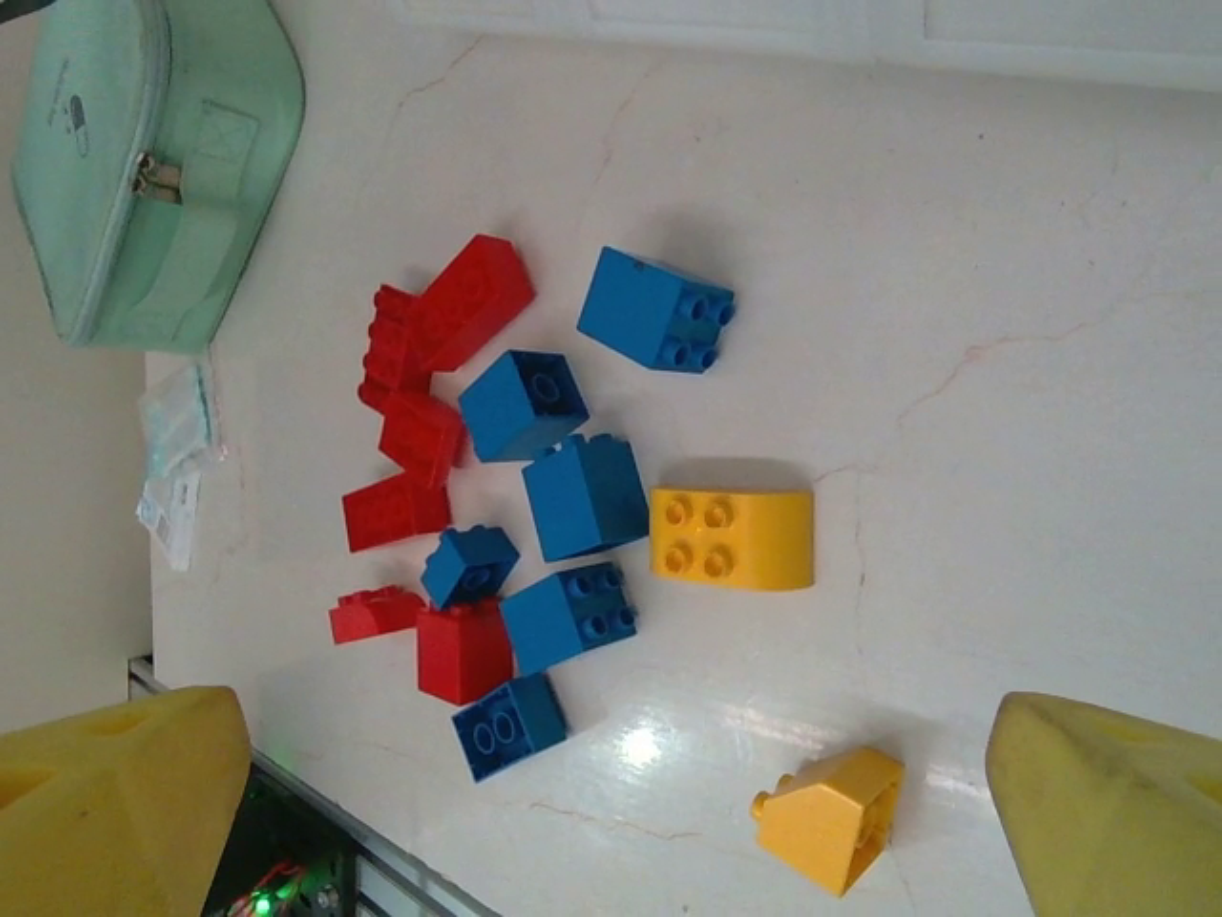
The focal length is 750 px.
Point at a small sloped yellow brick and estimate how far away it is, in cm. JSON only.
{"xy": [831, 816], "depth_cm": 21.2}
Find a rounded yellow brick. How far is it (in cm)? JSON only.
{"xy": [730, 537], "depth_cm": 24.5}
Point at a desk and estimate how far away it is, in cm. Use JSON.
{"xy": [993, 230], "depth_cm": 20.7}
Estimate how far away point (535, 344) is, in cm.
33.2
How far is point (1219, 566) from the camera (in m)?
0.177
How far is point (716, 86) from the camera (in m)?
0.265
